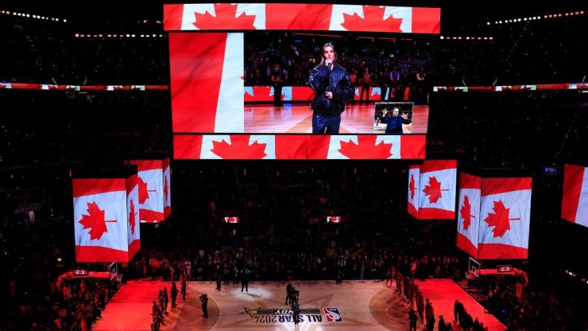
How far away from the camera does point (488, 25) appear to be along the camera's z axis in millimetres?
23131

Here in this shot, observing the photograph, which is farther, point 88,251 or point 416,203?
point 416,203

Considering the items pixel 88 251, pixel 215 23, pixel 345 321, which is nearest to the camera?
pixel 215 23

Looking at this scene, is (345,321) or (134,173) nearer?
(134,173)

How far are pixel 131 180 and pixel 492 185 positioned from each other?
11.2 meters

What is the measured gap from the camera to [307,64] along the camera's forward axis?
12.9m

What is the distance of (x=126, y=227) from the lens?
1464cm

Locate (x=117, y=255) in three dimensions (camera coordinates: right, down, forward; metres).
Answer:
(-5.27, 2.69, 14.69)

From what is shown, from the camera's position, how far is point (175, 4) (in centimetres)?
1227

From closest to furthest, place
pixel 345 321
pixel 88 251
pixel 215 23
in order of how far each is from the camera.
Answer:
1. pixel 215 23
2. pixel 88 251
3. pixel 345 321

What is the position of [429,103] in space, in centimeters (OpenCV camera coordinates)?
(352, -160, 1281)

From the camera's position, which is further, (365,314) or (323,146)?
(365,314)

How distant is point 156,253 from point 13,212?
7388 millimetres

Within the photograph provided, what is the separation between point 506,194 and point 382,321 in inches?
279

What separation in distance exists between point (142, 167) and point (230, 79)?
7.19m

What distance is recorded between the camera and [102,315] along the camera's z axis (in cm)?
1942

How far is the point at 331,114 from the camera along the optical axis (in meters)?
13.0

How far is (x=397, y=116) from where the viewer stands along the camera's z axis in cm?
1281

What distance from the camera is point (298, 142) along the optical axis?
512 inches

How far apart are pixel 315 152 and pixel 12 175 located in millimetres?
17946

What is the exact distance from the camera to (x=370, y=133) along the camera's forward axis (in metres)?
13.1

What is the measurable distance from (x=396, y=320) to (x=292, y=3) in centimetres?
1294

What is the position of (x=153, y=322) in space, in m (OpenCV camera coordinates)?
(-4.93, 5.51, 17.30)
